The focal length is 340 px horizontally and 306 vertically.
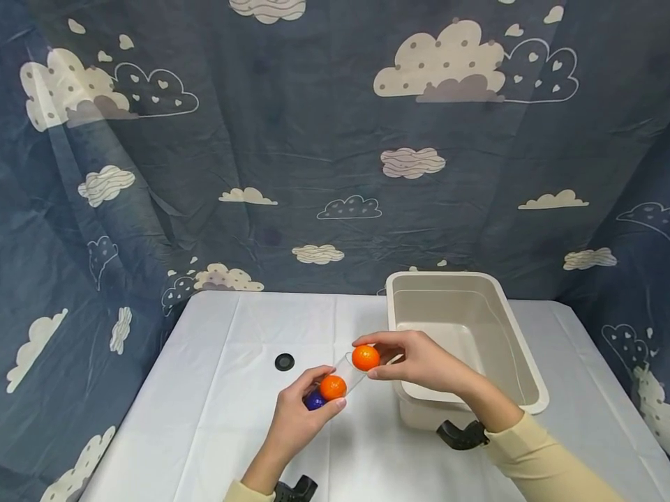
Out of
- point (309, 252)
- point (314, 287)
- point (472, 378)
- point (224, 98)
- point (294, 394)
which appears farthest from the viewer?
point (314, 287)

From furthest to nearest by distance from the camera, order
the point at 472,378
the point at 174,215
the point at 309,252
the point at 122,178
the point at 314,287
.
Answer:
1. the point at 314,287
2. the point at 309,252
3. the point at 174,215
4. the point at 122,178
5. the point at 472,378

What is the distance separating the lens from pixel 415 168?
65.2 cm

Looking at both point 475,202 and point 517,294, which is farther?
point 517,294

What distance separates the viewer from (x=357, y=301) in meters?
0.918

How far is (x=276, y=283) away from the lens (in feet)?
2.942

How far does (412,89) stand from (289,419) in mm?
593

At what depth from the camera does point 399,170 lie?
0.659 m

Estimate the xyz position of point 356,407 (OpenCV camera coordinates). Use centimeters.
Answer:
(4.1, 34.6, 67.4)

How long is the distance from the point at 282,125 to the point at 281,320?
0.513 meters

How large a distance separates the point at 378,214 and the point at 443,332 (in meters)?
0.342

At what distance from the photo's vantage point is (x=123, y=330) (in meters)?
0.652

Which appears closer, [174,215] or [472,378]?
[472,378]

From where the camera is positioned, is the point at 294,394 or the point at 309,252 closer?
the point at 294,394

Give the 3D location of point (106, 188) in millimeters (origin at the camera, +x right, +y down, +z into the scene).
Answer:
(-439, -134, 624)

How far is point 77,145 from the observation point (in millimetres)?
557

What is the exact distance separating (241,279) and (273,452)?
0.524m

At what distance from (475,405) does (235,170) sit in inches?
23.85

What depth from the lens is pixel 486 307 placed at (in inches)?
28.26

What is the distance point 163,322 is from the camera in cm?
83.8

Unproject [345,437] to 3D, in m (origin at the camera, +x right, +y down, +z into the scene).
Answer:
(0.018, 0.383, 0.626)

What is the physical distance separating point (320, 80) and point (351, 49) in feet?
0.216

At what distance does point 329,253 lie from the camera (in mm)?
819
